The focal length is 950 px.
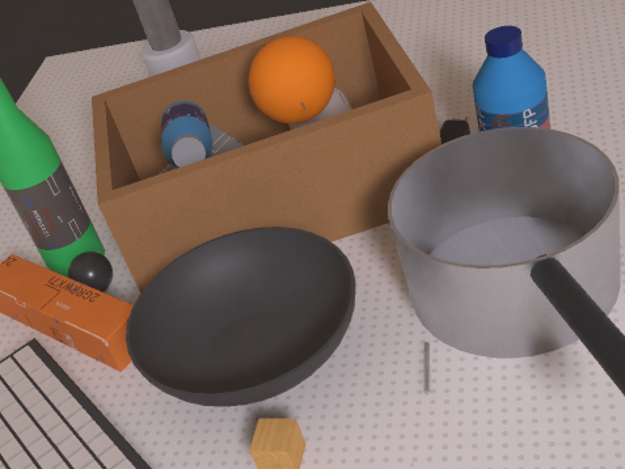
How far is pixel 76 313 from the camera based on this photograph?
32.57 inches

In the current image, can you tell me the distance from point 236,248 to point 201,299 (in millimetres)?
55

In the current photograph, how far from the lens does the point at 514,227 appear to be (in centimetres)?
83.3

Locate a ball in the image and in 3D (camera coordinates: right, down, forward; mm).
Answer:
(92, 270), at (-206, 34, 879)

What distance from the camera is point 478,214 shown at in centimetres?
84.1

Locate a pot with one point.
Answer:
(514, 222)

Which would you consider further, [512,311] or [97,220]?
[97,220]

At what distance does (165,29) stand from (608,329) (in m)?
0.775

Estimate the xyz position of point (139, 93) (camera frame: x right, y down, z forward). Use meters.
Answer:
(-0.176, -0.143, 0.959)

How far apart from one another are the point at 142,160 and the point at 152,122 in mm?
47

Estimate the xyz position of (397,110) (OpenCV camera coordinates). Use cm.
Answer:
(7.2, -10.5, 81.7)

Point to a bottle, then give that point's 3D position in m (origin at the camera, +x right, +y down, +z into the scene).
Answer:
[30, 172], at (-0.258, -0.057, 0.858)

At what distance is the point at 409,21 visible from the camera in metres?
1.175

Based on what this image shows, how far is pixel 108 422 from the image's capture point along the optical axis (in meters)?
0.753

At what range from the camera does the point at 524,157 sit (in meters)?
0.801

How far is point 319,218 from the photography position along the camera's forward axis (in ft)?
2.838

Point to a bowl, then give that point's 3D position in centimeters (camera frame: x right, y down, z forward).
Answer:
(243, 316), at (-6.1, 7.2, 82.7)

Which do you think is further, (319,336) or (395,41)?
(395,41)

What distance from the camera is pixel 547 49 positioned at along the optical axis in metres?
1.049

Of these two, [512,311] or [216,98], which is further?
[216,98]

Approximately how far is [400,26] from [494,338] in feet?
1.845
